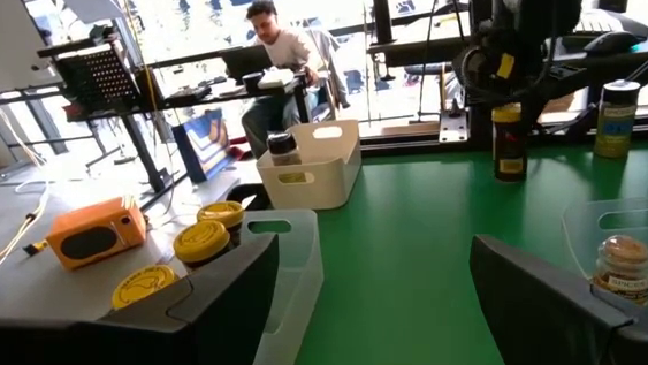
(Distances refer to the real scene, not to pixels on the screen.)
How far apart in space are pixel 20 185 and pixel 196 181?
2125mm

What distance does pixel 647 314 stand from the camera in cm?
5.8

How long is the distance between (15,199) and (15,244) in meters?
1.056

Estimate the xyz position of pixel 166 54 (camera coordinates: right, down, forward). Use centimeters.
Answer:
(-141.6, -115.2, 342.8)

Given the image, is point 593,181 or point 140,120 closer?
point 593,181

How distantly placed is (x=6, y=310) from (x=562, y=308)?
8.789 ft

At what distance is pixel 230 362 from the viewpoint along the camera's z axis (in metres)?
0.074

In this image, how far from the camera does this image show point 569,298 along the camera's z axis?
0.064 meters

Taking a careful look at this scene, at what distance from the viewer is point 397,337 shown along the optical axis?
13.40 inches

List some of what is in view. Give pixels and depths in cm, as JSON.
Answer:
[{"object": "person", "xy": [275, 38], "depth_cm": 222.1}]

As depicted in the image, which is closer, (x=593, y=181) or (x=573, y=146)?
(x=593, y=181)

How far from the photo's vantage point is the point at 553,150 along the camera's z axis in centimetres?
59.3

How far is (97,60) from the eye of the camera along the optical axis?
7.122ft

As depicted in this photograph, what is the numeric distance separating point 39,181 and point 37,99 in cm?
79.7

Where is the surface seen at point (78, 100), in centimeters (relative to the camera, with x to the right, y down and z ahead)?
(-149.8, -50.0, 234.4)

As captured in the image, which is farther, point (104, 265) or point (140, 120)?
point (140, 120)

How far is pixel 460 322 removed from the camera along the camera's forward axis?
1.114 feet

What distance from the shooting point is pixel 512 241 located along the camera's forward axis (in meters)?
0.424
